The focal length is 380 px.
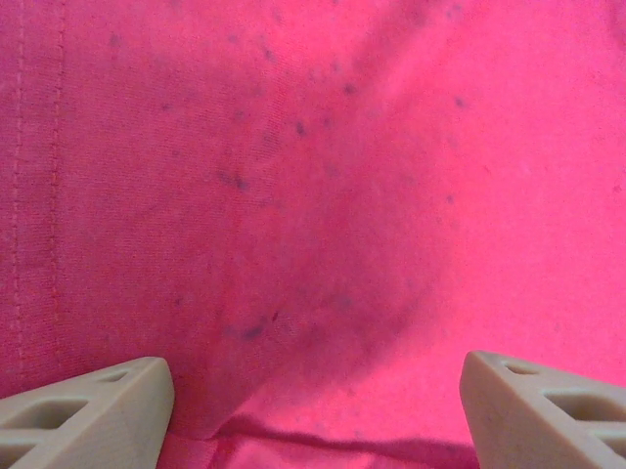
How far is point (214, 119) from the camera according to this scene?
93mm

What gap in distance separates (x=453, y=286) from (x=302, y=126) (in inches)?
2.72

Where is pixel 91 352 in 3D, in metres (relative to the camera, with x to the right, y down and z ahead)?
(-0.051, 0.028, 0.088)

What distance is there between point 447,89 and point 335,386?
9.4cm

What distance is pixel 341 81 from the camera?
102 millimetres

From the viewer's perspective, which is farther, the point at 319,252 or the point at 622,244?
the point at 622,244

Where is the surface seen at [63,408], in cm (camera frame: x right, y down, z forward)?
(-4.7, 3.4, 7.2)

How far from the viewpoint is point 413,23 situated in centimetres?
10.6

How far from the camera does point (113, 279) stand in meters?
0.09

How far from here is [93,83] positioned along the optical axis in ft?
0.27

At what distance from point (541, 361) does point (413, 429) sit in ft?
0.18

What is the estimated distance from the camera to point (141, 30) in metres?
0.09

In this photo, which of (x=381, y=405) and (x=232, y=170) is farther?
(x=381, y=405)

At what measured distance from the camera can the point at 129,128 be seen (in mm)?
86

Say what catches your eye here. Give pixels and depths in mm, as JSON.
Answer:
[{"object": "t-shirt", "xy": [323, 195], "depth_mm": 104}]

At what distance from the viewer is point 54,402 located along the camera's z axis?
0.07 meters

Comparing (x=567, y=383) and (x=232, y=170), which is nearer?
(x=567, y=383)

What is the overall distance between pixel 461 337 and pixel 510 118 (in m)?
0.07
